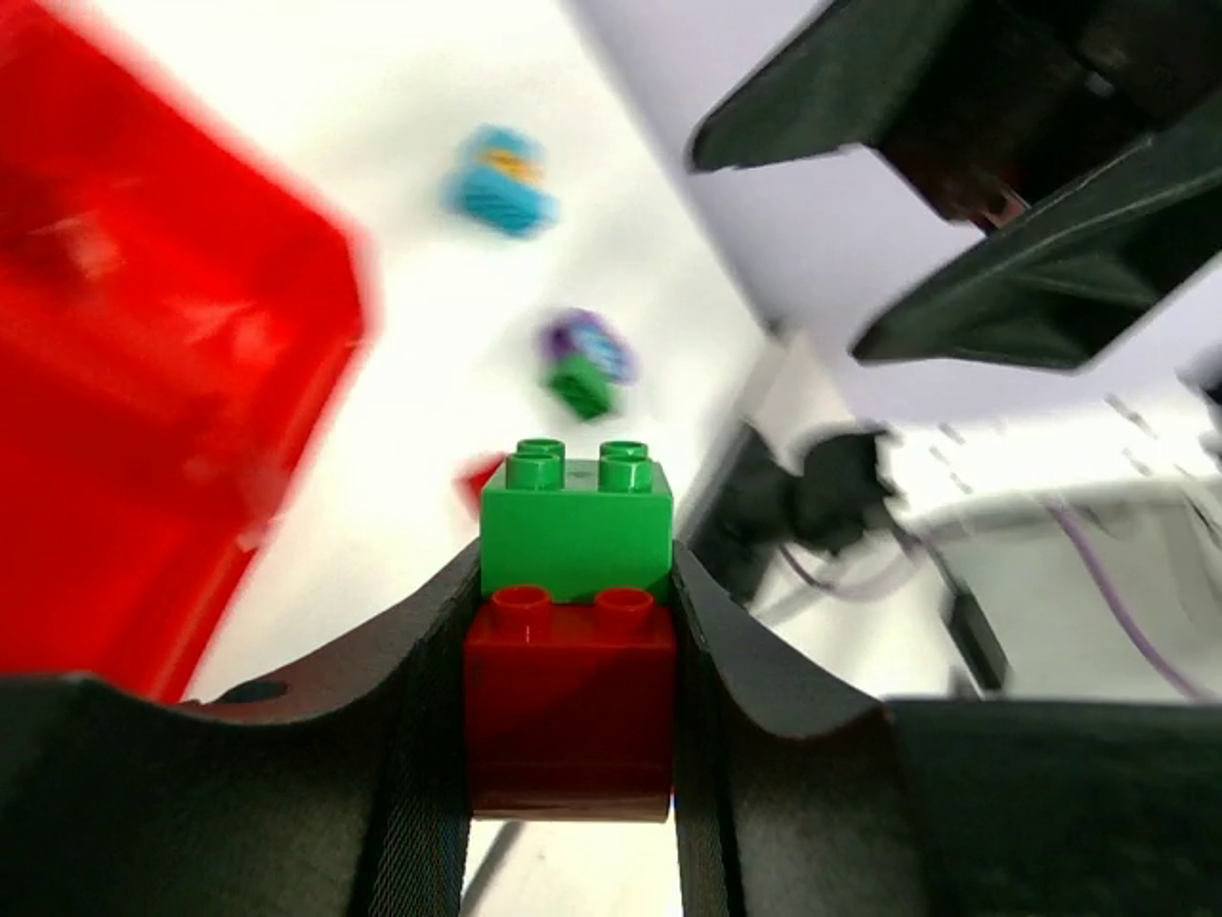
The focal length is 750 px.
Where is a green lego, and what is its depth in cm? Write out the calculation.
Position in the image: (569, 526)
Edges: (482, 519), (671, 524)
Apparent size = √((671 − 482)² + (524 − 519)²) = 189 px
Actual size ≈ 3.1 cm
Distance = focal length × actual size / apparent size = 750 × 3.1 / 189 = 12.3 cm
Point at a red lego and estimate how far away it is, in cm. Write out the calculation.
Position in the image: (569, 682)
Edges: (566, 819), (571, 605)
Apparent size = √((571 − 566)² + (819 − 605)²) = 214 px
Actual size ≈ 3.2 cm
Distance = focal length × actual size / apparent size = 750 × 3.2 / 214 = 11.2 cm
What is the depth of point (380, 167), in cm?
47.1
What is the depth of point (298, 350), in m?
0.379
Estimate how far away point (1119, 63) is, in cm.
16.9
